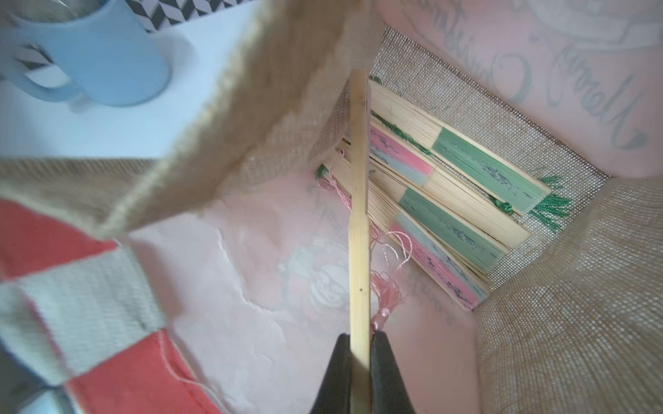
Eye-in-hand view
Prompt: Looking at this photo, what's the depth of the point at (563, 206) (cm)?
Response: 17.1 cm.

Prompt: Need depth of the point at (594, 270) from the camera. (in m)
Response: Roughly 0.144 m from the viewpoint.

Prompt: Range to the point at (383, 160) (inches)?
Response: Depth: 9.3 in.

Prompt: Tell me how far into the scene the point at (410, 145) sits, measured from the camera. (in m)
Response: Roughly 0.216 m.

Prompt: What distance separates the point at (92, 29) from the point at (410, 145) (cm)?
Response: Approximately 34.6 cm.

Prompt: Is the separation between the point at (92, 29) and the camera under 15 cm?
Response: no

